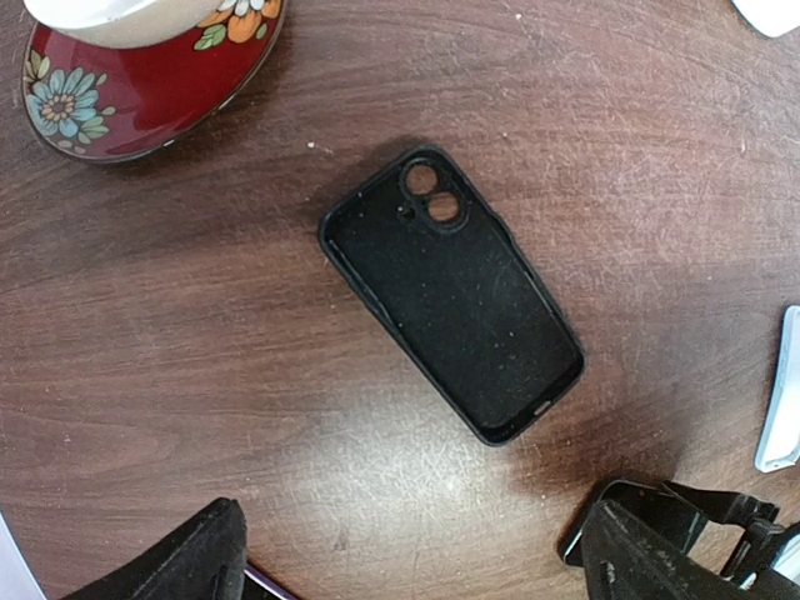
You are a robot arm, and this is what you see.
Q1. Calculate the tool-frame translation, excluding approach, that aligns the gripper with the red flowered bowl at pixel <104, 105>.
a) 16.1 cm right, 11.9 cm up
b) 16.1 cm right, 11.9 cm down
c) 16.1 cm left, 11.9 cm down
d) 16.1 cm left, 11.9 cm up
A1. d

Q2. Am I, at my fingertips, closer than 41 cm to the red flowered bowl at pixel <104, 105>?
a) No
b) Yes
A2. b

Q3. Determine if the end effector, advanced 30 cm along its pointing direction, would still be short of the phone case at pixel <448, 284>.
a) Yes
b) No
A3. b

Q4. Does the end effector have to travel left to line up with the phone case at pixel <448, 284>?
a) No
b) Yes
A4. a

